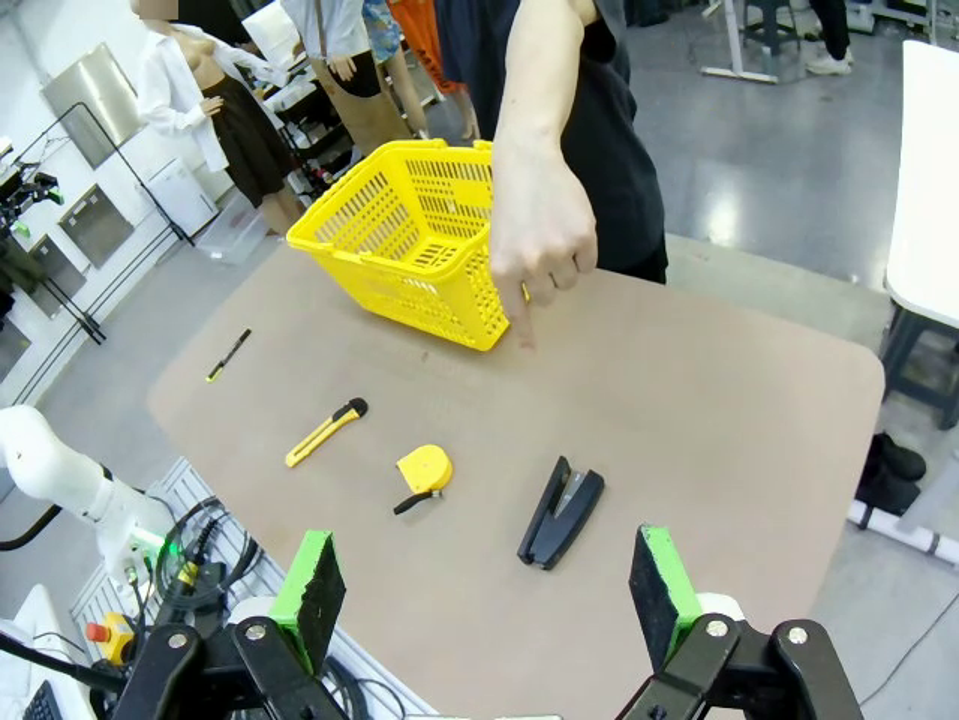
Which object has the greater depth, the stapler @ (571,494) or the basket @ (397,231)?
the basket
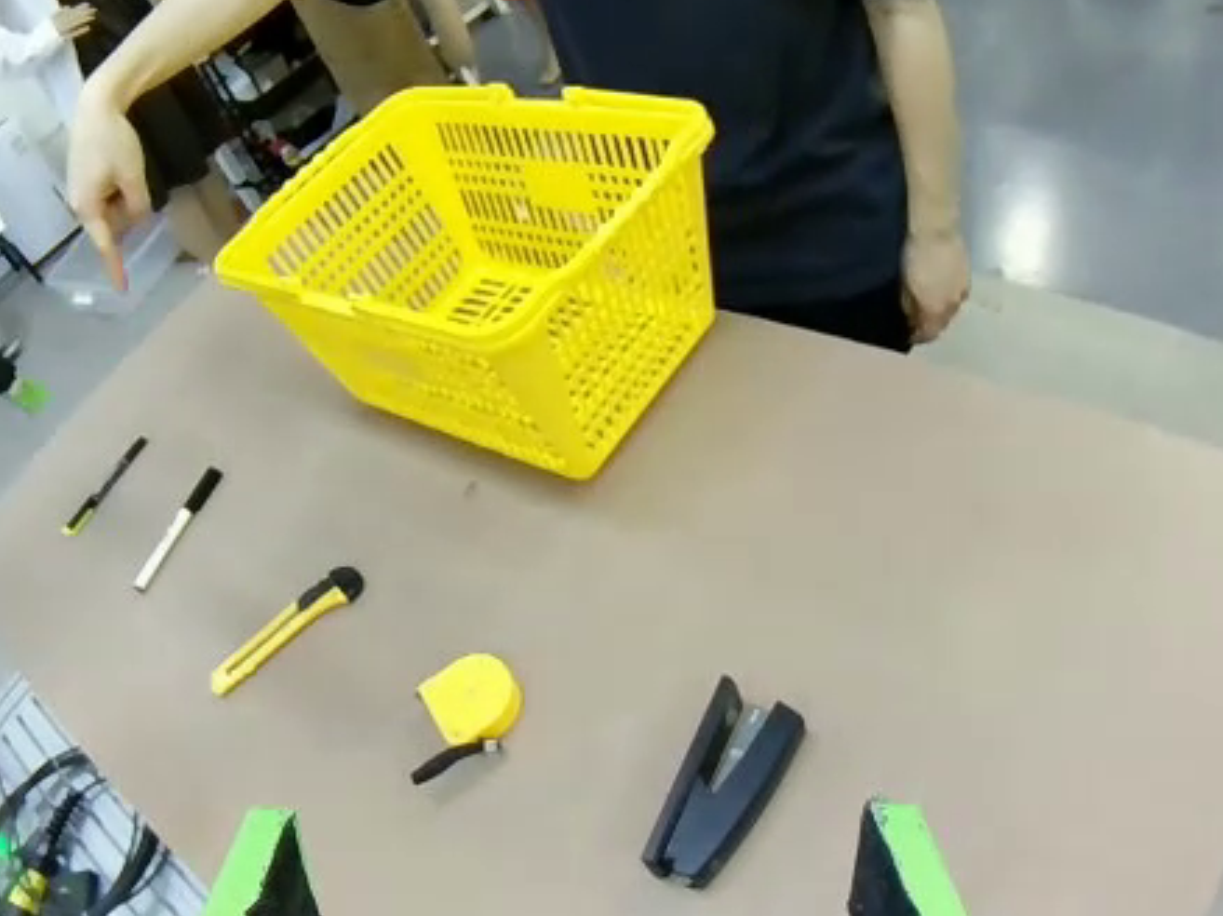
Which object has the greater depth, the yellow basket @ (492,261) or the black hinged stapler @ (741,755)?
the yellow basket
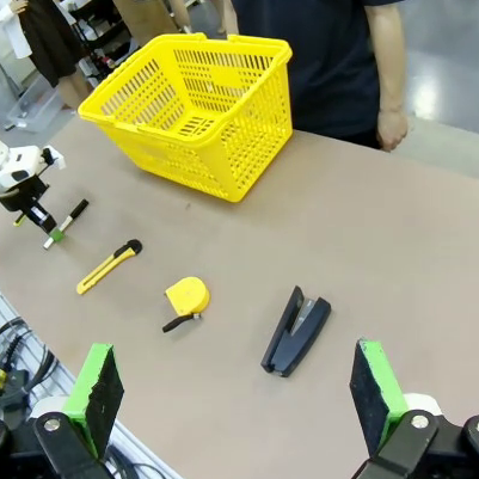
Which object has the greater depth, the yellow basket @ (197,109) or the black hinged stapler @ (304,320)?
the yellow basket
